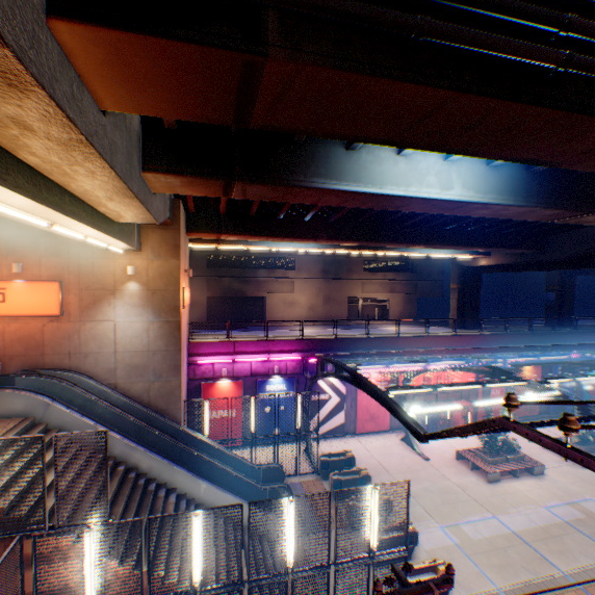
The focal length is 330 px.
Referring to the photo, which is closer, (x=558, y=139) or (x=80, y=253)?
(x=558, y=139)

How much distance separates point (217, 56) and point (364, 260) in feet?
142

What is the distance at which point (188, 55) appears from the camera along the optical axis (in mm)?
4382

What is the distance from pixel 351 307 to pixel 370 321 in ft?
14.5

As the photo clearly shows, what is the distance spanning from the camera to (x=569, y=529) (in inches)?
589

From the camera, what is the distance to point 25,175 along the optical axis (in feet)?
19.5

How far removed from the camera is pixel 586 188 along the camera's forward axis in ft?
42.6

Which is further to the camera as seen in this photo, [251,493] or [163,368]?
[163,368]

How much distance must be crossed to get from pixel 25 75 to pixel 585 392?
130 ft

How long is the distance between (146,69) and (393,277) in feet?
149

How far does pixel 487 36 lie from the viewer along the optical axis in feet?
15.8

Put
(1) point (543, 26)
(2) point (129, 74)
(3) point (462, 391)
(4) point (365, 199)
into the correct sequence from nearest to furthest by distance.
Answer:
(2) point (129, 74) < (1) point (543, 26) < (4) point (365, 199) < (3) point (462, 391)

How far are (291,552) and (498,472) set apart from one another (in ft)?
49.5

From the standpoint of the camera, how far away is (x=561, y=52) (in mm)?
5168

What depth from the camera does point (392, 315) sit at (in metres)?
47.7

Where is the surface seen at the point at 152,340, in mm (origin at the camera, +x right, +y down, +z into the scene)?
(-7190, 2154, 16377)

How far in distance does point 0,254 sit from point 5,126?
536 inches

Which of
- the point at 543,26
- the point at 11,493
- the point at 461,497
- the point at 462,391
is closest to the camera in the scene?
the point at 543,26

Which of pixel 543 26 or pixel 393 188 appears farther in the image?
pixel 393 188

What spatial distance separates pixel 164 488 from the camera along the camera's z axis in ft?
40.0

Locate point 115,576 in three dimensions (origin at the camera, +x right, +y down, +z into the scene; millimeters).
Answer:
(-4632, 7132, 8308)

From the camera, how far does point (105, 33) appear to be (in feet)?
13.2

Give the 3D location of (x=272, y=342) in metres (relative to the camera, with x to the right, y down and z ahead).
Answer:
(-1.71, 3.06, 22.26)
